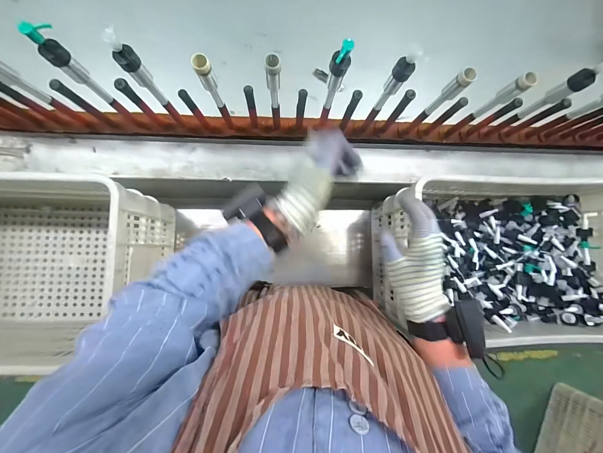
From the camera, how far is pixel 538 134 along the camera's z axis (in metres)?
0.656

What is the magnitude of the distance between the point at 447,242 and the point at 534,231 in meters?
0.204

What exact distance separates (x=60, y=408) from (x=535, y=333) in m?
0.855

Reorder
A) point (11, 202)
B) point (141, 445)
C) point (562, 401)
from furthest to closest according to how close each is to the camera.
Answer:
point (562, 401)
point (11, 202)
point (141, 445)

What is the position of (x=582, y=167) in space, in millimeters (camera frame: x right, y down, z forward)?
(743, -156, 694)

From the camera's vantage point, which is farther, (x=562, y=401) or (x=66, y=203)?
(x=562, y=401)

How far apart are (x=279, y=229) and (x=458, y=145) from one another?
22.66 inches

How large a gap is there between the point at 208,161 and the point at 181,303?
0.417 metres

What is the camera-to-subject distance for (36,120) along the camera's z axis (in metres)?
0.579

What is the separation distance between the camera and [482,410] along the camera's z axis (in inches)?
13.19

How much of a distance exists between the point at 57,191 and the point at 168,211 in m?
0.299

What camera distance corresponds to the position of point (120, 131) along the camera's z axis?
60.7 cm

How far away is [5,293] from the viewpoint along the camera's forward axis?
0.720m

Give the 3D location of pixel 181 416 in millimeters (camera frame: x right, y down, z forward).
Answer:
(-78, 124, 173)

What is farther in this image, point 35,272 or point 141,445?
point 35,272

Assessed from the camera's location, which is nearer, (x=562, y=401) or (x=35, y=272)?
(x=35, y=272)

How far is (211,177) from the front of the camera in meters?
0.625

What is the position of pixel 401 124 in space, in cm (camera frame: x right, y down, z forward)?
(23.6, -24.0, 62.6)

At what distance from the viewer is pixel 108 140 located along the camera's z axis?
0.615m

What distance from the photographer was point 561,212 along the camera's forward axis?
68.5cm

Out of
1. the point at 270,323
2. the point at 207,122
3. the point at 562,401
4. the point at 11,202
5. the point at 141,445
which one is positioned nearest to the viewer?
the point at 141,445

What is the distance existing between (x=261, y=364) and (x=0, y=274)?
92.6cm

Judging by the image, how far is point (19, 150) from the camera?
1.954 feet
